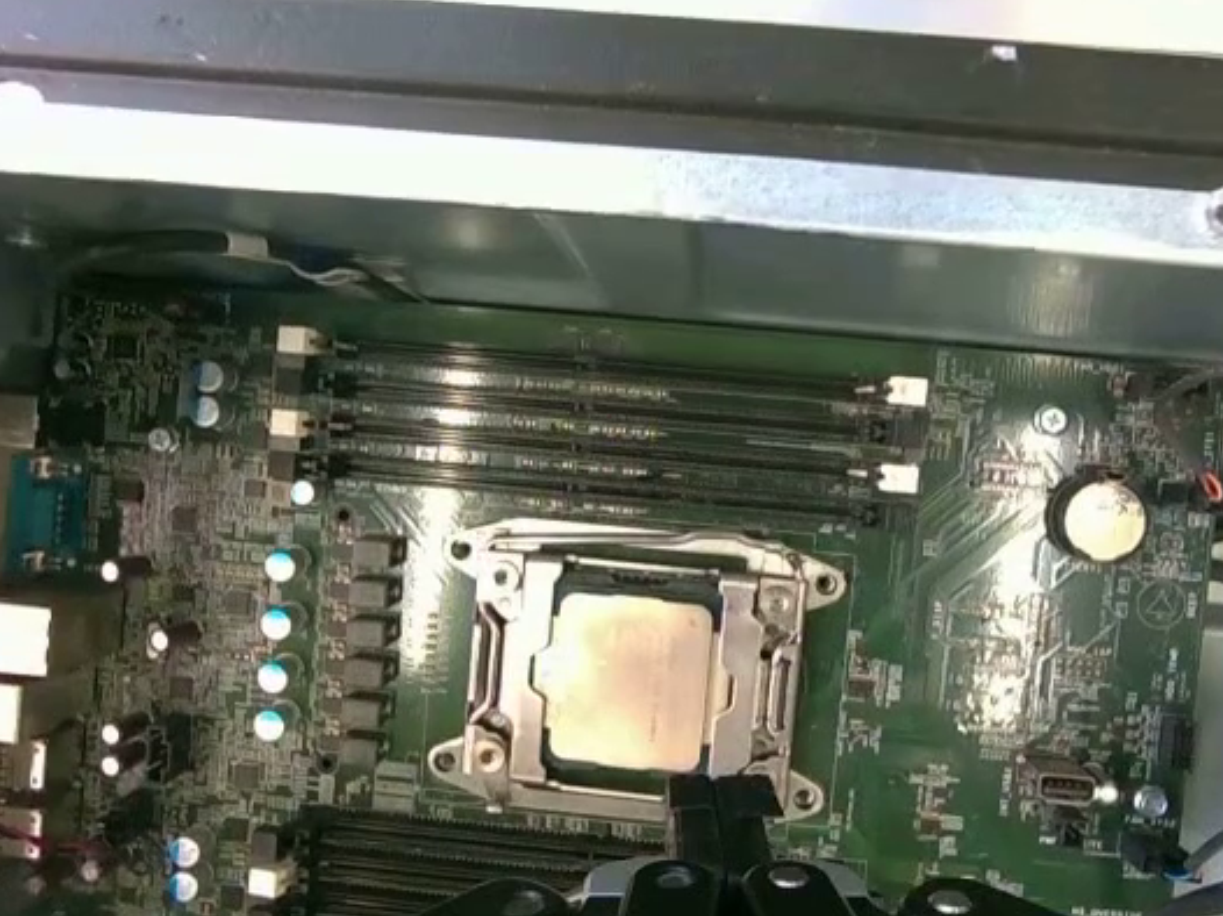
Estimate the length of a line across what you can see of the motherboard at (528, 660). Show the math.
True size ~ 28.5 cm
Opposite edges: (118, 646), (1194, 685)
Size in pixels = sqrt((1194 - 118)**2 + (685 - 646)**2) = 1077 px
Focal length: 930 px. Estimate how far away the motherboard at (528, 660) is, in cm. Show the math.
Depth = focal length * true size / size in pixels = 930 * 28.5 / 1077 = 24.6 cm
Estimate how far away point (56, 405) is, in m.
0.23
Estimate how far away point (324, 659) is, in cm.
24.5
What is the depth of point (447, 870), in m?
0.24
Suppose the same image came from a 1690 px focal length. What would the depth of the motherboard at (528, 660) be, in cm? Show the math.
Depth = focal length * true size / size in pixels = 1690 * 28.5 / 1077 = 44.7 cm
